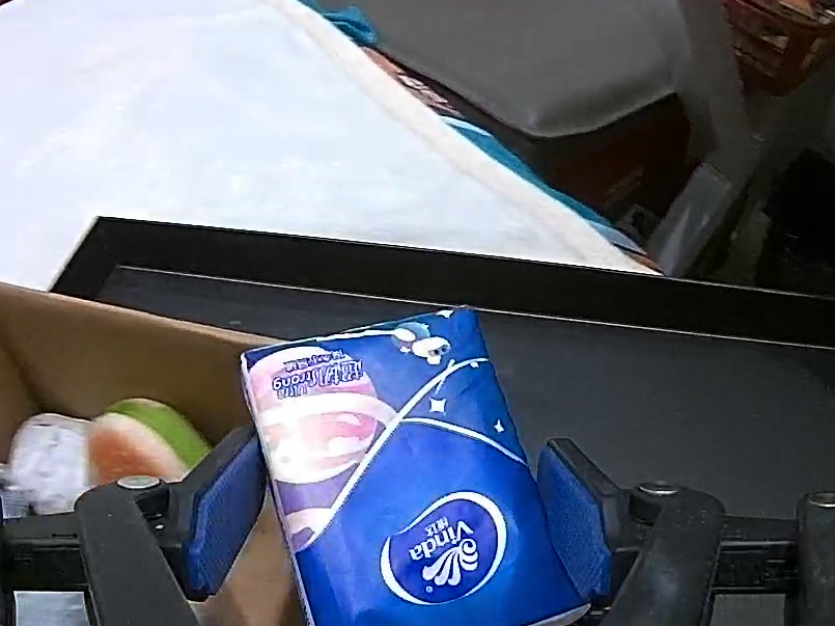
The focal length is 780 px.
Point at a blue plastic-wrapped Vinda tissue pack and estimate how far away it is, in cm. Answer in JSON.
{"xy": [409, 493], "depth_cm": 12.3}
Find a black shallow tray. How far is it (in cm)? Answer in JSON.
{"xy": [746, 369], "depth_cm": 33.9}
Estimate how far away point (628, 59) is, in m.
0.59
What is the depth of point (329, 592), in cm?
11.5
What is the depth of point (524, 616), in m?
0.12
